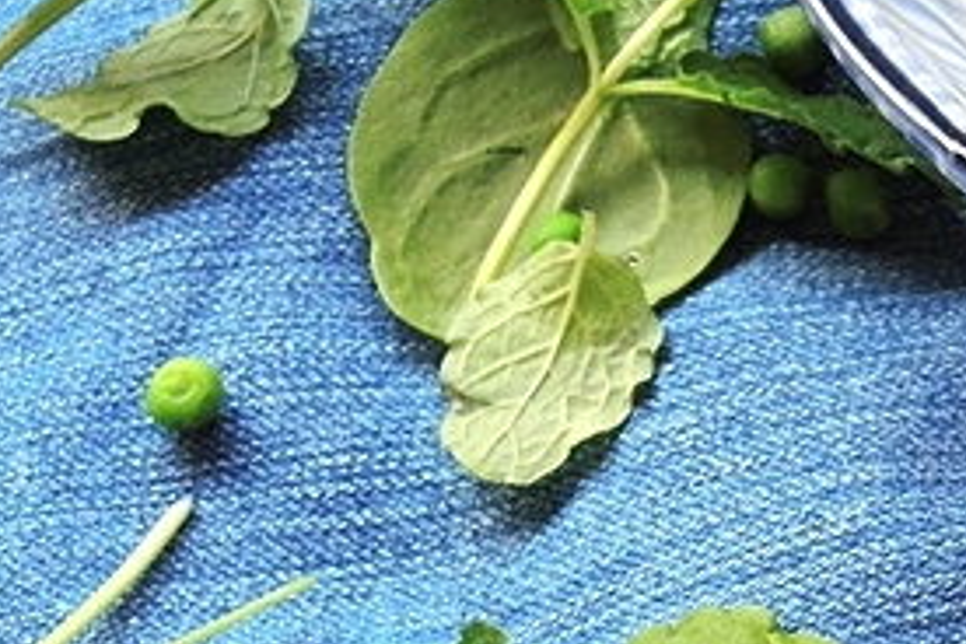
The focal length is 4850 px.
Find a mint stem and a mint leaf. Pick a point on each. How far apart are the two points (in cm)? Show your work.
Mint stem: pixel (596, 106), depth: about 45.4 cm
Mint leaf: pixel (498, 138), depth: about 45.8 cm
Difference across the image: about 1.0 cm
Depth difference = 45.8 - 45.4 = 0.4 cm
Straight-line distance = sqrt(difference across the image^2 + depth difference^2) = sqrt(1.0^2 + 0.4^2) = 1.1 cm
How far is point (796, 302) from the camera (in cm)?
44.7
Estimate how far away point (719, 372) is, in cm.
44.3
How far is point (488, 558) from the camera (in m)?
0.436
